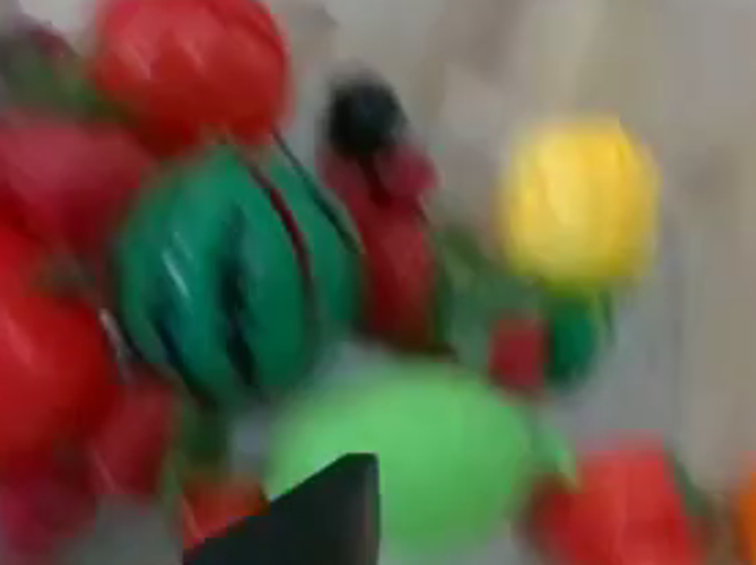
[request] Suppose a hand passes sideways just in front of the lens, blocking the strawberry at [31, 170] earlier than the yellow lemon. From which side, right or left, did it enter?
[reply] left
[request] After turning this image 90 degrees to the left, is the strawberry at [31, 170] in the top or bottom half?
[reply] bottom
[request] Suppose the yellow lemon gets flicked horizontally so it crosses the whole picture before leaving. Does it go left or right?
[reply] left
